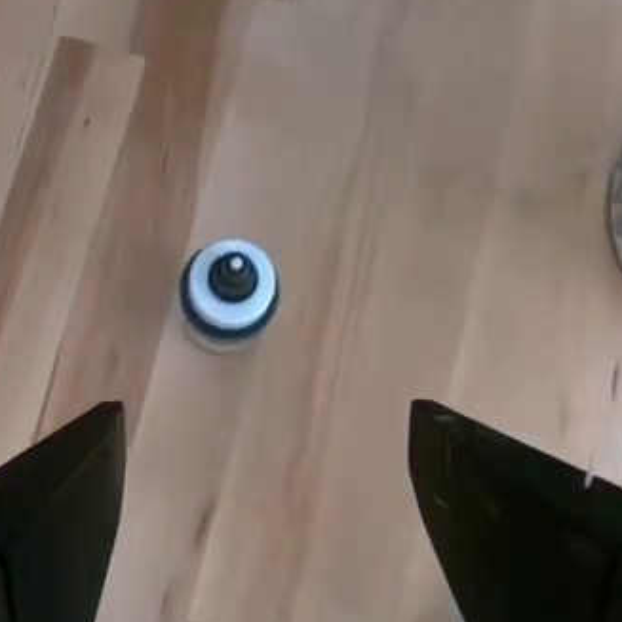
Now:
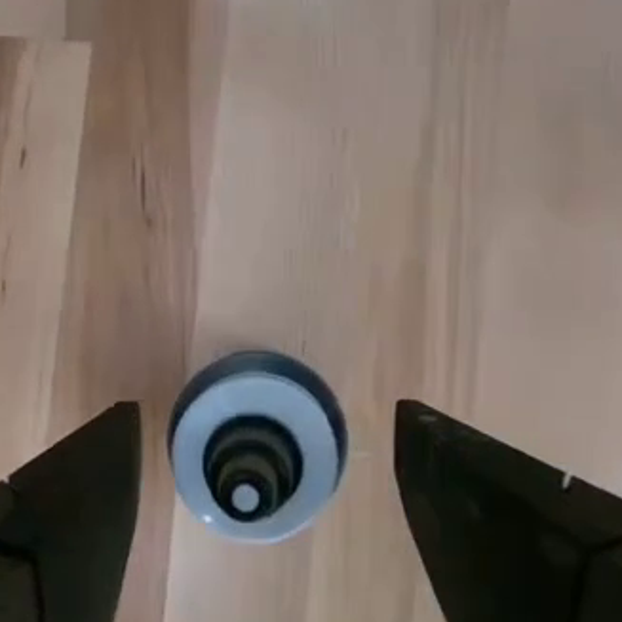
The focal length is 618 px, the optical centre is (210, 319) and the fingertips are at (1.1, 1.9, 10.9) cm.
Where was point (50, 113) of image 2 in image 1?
[110, 97]
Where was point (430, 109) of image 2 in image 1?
[360, 147]
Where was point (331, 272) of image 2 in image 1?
[281, 239]
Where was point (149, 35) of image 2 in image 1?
[186, 60]
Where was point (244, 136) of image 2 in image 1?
[239, 138]
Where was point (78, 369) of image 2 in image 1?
[99, 273]
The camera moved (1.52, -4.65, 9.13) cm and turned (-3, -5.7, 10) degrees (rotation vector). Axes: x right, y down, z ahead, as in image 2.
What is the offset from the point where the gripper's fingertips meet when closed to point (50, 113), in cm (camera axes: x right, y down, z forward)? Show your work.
Same point in image 1: (110, 97)
Lens distortion: small
With the camera's turn undone = (110, 97) rotated by (3, 5.7, -10) degrees = (131, 79)
Disparity in x = 131 − 50 = 81 px
Pixels from centre = 131 − 210 = -79 px
Depth = (focal length × move right − pixels from centre × move ahead) ÷ disparity = (618 × 1.52 − (-79) × 9.13) ÷ 81 = (939.36 − (-721.27)) ÷ 81 = 1660.63 ÷ 81 = 20.5 cm
Right of the camera = (x − centre x) × depth ÷ focal length = (50 − 210) × 20.5 ÷ 618 = -5.3 cm
Down from the camera = (y − centre y) × depth ÷ focal length = (113 − 319) × 20.5 ÷ 618 = -6.8 cm
Offset = (right, down, depth) − fingertips = (-5.3, -6.8, 20.5) − (1.1, 1.9, 10.9) = (-6.4, -8.7, 9.6) cm
Between the fingers? no
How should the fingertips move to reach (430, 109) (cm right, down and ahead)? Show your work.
Same point in image 1: (360, 147)
Lens distortion: small
With the camera's turn undone = (360, 147) rotated by (3, 5.7, -10) degrees = (393, 76)
Disparity in x = 393 − 430 = -37 px
Pixels from centre = 393 − 210 = 183 px
Depth = (focal length × move right − pixels from centre × move ahead) ÷ disparity = (618 × 1.52 − 183 × 9.13) ÷ (-37) = (939.36 − 1670.79) ÷ (-37) = -731.43 ÷ (-37) = 19.8 cm
Right of the camera = (x − centre x) × depth ÷ focal length = (430 − 210) × 19.8 ÷ 618 = 7.0 cm
Down from the camera = (y − centre y) × depth ÷ focal length = (109 − 319) × 19.8 ÷ 618 = -6.7 cm
Offset = (right, down, depth) − fingertips = (7.0, -6.7, 19.8) − (1.1, 1.9, 10.9) = (5.9, -8.6, 8.9) cm
Between the fingers? no
